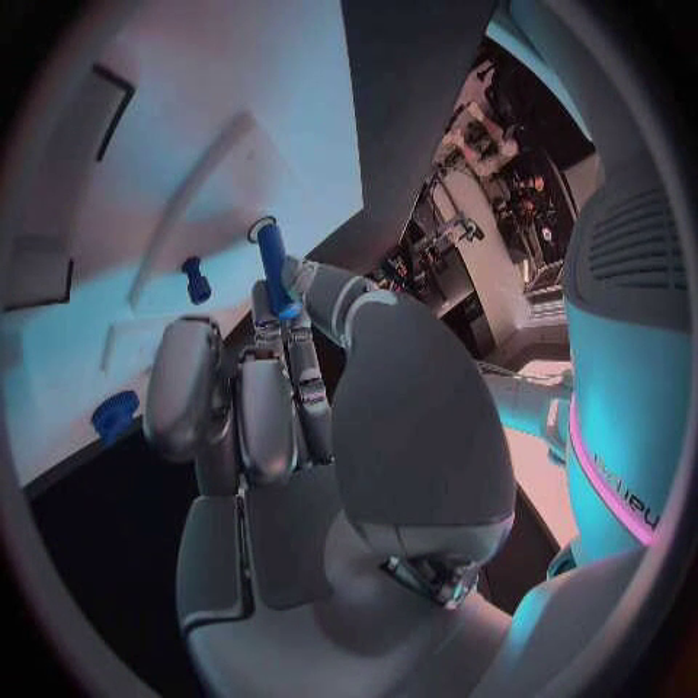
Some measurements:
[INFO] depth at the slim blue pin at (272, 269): 4.6 inches
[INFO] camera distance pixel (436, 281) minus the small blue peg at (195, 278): 46.1 inches
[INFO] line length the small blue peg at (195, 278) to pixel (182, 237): 0.9 inches
